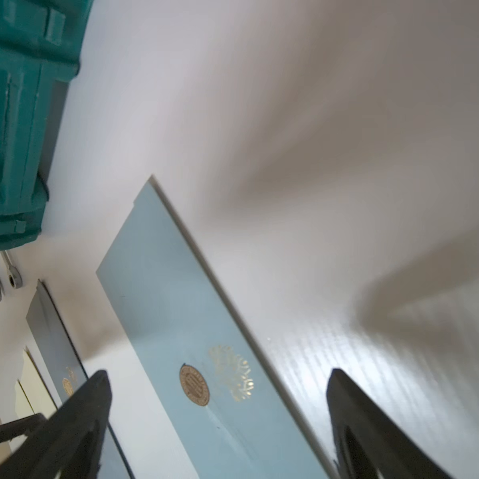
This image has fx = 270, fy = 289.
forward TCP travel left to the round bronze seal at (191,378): 2.3 inches
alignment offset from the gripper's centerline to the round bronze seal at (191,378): left 0.7 inches, down 2.8 inches
